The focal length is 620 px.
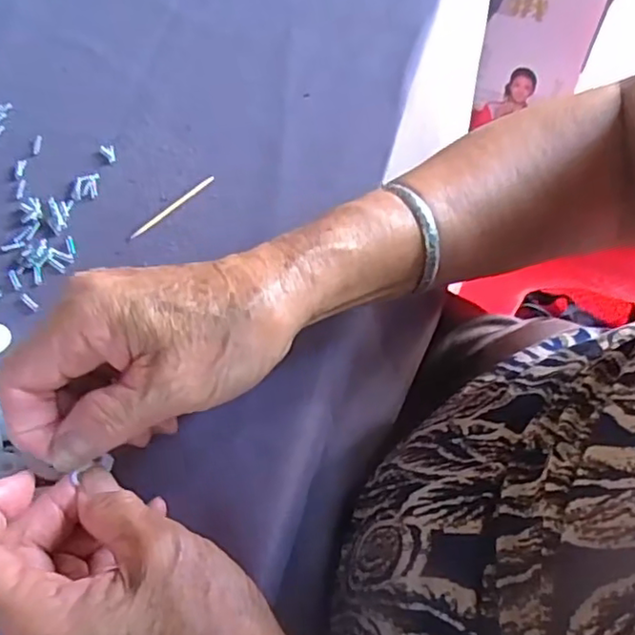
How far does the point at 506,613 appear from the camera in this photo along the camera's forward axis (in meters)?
0.209

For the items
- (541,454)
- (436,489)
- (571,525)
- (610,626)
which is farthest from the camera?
(436,489)

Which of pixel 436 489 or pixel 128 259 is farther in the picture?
pixel 128 259

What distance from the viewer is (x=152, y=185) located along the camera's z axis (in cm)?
38.0

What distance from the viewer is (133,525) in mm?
218

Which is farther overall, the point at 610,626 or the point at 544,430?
the point at 544,430

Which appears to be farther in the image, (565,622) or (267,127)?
(267,127)

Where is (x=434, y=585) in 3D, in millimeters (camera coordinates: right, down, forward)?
(49, 114, 244)

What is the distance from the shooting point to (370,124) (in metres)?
0.396

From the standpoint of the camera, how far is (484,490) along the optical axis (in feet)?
0.822

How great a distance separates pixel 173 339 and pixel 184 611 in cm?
9.8

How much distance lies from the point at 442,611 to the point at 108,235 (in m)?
0.262

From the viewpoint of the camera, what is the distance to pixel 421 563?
25.5 centimetres

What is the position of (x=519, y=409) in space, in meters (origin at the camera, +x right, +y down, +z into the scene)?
(0.096, 0.044, 0.285)

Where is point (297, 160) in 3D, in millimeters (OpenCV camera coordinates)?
(-11, -88, 391)

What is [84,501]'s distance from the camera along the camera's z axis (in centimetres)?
24.0

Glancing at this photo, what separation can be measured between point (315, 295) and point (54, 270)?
0.534 feet

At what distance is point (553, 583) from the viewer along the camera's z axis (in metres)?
0.195

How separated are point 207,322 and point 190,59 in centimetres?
25.8

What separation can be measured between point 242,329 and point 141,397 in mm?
46

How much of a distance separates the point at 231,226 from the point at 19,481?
7.27 inches

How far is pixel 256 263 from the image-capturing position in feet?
0.841

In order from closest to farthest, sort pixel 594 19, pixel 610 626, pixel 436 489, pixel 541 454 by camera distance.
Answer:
1. pixel 610 626
2. pixel 541 454
3. pixel 436 489
4. pixel 594 19
